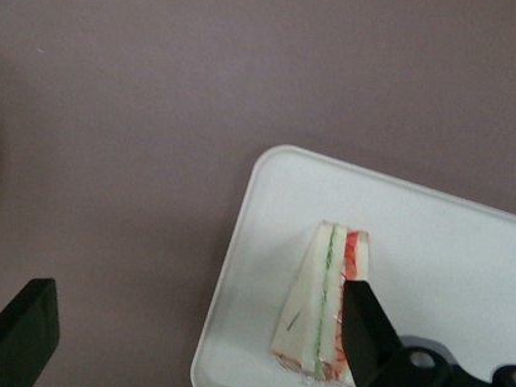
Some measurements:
**Question:** How far above or below the gripper's pointing line is the sandwich seen at (318, 307) in the wrist camera image?
**Answer:** 165 mm down in the tool frame.

